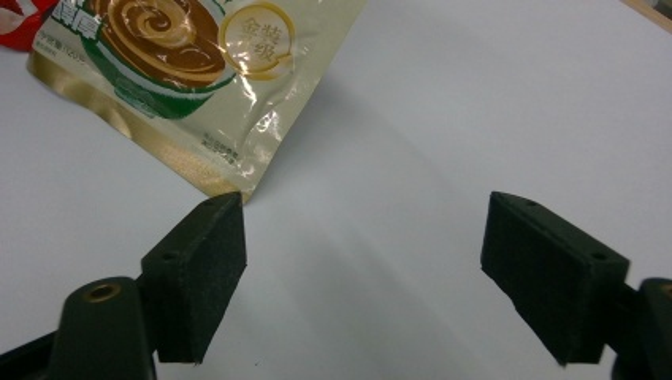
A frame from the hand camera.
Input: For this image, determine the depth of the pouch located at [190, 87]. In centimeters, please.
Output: Approximately 14.9 centimeters.
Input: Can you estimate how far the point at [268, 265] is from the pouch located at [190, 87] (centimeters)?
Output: Approximately 8.4 centimeters.
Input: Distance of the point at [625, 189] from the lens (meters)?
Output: Approximately 0.188 meters.
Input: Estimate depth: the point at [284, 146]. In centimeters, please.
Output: Approximately 16.0 centimeters.
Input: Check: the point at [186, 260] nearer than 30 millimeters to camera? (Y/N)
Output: N.
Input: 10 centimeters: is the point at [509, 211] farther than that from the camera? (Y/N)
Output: N.
